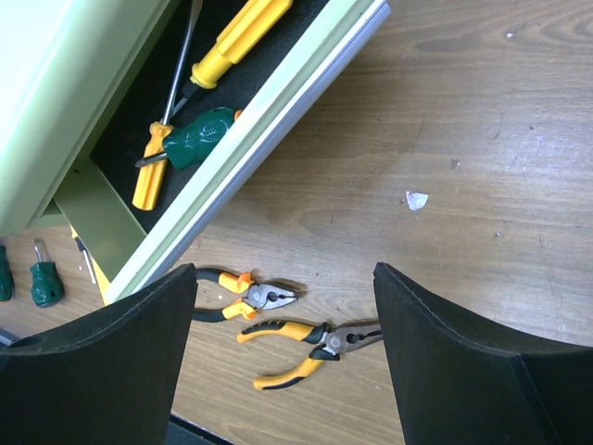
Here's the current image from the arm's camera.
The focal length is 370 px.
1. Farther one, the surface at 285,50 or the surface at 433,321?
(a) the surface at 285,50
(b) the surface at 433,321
a
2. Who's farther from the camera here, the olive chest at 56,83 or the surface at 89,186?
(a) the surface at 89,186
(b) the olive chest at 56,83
a
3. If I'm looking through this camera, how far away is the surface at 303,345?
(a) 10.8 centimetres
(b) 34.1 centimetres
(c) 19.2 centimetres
b
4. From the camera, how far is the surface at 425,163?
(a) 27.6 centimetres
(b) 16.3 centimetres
a
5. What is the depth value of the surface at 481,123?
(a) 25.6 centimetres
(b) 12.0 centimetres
a
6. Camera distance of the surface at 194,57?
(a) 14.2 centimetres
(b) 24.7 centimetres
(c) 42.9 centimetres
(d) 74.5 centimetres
b
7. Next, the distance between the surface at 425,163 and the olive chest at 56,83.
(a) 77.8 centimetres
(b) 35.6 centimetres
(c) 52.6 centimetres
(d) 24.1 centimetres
d
